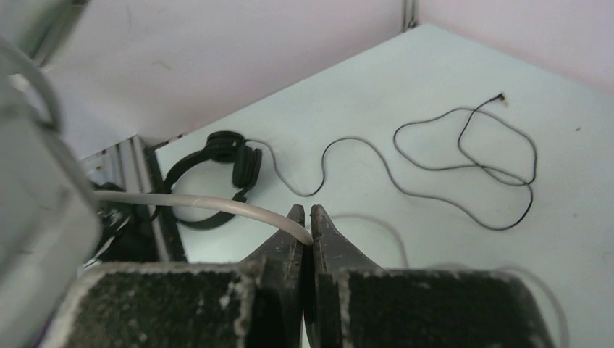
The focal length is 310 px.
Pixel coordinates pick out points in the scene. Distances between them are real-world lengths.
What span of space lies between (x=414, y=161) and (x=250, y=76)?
428 mm

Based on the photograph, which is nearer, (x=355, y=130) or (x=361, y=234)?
(x=361, y=234)

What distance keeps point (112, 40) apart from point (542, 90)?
76.0 cm

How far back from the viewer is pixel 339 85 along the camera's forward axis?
655 millimetres

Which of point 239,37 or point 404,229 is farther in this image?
point 239,37

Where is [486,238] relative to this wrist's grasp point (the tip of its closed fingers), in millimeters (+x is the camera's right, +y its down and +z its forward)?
(221, 62, 235)

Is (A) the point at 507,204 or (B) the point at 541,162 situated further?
(B) the point at 541,162

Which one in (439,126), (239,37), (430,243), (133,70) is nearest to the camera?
(430,243)

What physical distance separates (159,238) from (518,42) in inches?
29.04

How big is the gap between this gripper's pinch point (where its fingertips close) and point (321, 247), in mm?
58

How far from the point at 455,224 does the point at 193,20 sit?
0.576m

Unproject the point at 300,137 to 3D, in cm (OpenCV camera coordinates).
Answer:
(-1.7, -6.7, 57.0)

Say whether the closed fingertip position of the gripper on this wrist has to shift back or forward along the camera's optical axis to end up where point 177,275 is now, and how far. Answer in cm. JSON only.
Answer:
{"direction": "back", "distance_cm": 11.5}

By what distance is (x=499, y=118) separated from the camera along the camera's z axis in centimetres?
51.2

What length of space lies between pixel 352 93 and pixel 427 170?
0.782 ft

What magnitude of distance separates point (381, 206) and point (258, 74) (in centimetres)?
44.9

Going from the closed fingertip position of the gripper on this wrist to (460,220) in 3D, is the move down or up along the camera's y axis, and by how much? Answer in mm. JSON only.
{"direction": "down", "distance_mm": 42}

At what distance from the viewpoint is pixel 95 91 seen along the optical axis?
0.584m

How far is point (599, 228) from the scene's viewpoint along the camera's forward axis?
368 mm

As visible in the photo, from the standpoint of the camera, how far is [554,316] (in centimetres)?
31.9

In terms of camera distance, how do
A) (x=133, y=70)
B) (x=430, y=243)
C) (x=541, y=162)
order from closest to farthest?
(x=430, y=243)
(x=541, y=162)
(x=133, y=70)

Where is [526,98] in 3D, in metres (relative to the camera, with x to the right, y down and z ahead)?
(0.372, -0.131, 0.531)

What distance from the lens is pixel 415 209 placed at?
430mm

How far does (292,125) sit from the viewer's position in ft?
1.955

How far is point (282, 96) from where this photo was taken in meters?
0.666

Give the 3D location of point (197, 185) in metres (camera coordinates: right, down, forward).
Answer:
(-0.193, 0.020, 0.534)

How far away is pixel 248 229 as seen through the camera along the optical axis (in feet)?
1.505
